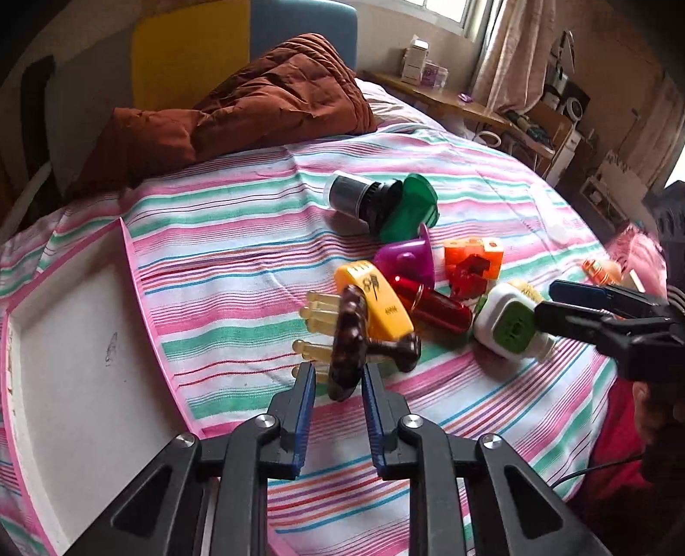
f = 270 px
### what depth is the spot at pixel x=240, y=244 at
~21.7 cm

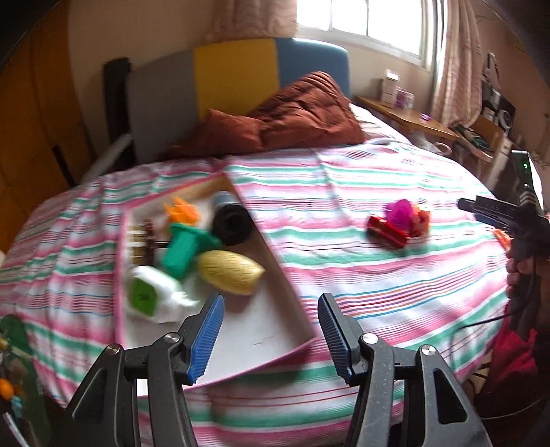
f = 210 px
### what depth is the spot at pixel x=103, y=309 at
~20.8 cm

